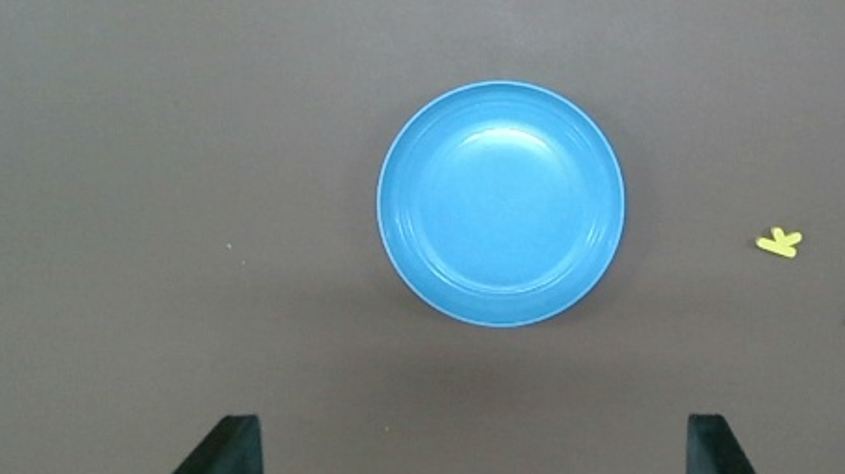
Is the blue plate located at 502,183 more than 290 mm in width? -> No.
